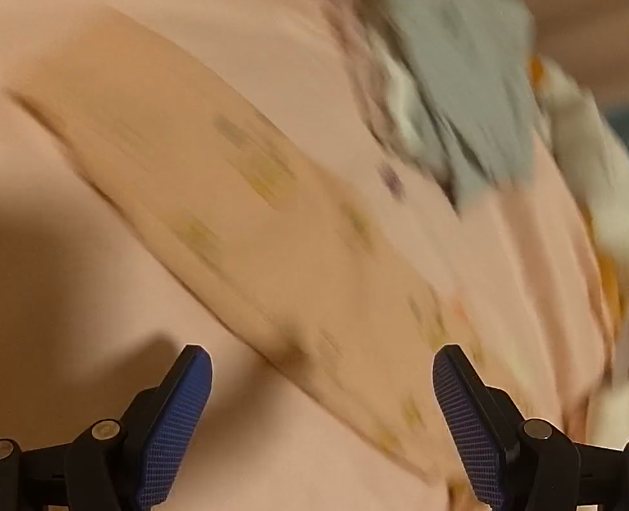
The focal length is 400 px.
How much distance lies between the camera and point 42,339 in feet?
0.329

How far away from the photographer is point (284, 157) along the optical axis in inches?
8.07

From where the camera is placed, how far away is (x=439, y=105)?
0.979 ft

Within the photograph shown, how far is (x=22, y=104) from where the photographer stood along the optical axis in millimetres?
107

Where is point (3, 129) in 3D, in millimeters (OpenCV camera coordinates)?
(-109, -43, 101)

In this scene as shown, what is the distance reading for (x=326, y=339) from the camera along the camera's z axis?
193 mm

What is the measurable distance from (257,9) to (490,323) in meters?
0.342

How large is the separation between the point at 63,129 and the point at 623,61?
1321 millimetres

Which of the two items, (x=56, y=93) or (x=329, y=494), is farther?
(x=329, y=494)

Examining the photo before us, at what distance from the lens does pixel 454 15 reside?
13.25 inches

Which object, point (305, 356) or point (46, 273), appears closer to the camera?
point (46, 273)

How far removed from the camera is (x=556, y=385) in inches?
19.82

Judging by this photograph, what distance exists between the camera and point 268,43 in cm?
22.4

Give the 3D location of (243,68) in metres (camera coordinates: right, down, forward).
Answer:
(-0.040, -0.104, 0.200)

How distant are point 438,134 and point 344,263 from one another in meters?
0.165

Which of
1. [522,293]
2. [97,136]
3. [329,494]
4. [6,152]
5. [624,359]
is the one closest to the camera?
[6,152]

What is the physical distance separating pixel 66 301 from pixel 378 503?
0.599 feet

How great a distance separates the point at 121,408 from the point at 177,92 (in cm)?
13.4

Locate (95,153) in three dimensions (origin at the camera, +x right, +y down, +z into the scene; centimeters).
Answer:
(-8.2, -3.7, 12.7)

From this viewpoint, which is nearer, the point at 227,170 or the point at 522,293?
the point at 227,170

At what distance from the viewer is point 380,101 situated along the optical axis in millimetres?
287

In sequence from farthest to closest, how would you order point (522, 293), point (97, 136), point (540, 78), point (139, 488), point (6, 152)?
point (540, 78) → point (522, 293) → point (97, 136) → point (6, 152) → point (139, 488)

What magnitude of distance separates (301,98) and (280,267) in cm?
11.6
